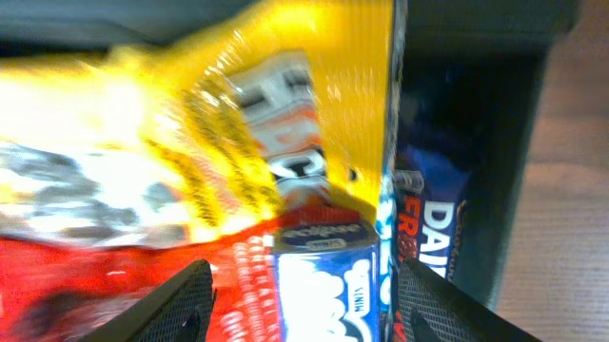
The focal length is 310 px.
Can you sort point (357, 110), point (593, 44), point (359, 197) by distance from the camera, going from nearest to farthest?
point (357, 110)
point (359, 197)
point (593, 44)

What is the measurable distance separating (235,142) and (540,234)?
0.190 metres

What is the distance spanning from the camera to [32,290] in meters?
0.117

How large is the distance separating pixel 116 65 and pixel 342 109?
72mm

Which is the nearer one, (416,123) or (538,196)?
(416,123)

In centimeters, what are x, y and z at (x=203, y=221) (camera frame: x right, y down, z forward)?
(-3.7, 1.9, 11.4)

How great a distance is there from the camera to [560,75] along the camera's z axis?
16.1 cm

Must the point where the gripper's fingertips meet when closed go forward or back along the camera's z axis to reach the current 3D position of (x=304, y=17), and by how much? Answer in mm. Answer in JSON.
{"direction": "back", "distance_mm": 18}

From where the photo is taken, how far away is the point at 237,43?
0.083 meters

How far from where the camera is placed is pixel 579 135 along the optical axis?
169 millimetres

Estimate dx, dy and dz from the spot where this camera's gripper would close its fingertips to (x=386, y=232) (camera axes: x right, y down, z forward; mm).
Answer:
(32, -11, 22)

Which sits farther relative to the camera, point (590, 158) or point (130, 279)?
point (590, 158)

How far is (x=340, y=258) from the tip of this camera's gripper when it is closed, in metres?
0.014

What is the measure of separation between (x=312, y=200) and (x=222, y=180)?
0.113ft

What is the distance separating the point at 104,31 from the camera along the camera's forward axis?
89mm

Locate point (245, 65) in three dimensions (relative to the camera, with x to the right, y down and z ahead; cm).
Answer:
(-1.6, -2.9, 8.6)

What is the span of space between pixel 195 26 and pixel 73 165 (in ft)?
0.219

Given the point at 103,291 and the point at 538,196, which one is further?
the point at 538,196

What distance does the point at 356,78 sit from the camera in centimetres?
8.7

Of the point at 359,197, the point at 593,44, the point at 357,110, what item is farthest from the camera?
the point at 593,44

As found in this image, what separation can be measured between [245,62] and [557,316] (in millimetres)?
247

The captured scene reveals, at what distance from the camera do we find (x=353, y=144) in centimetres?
10.2

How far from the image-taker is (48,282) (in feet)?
0.387

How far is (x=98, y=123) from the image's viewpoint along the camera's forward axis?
10.1 centimetres

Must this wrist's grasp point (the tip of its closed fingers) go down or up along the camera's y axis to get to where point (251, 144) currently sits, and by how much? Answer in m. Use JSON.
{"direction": "up", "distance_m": 0.043}

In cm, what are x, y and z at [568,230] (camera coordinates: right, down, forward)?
(16.0, 3.7, 18.3)

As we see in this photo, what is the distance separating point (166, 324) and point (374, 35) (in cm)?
8.6
